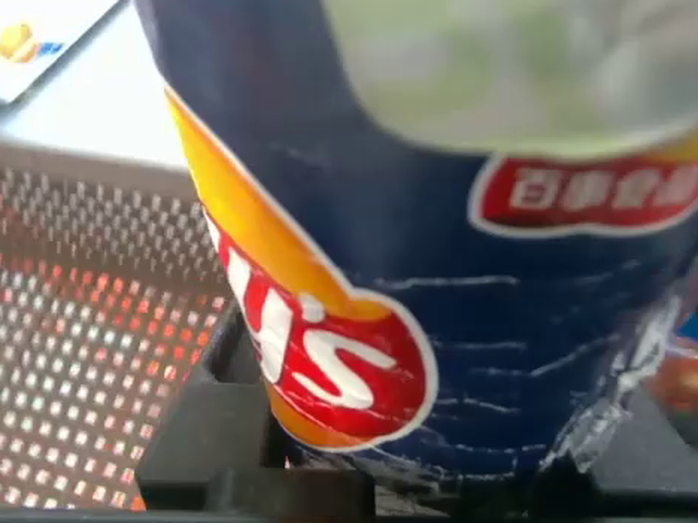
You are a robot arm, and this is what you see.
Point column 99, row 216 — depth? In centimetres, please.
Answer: About 25 cm.
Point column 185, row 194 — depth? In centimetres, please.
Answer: About 23 cm.
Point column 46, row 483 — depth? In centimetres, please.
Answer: About 24 cm.
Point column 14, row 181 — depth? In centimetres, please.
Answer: About 25 cm.
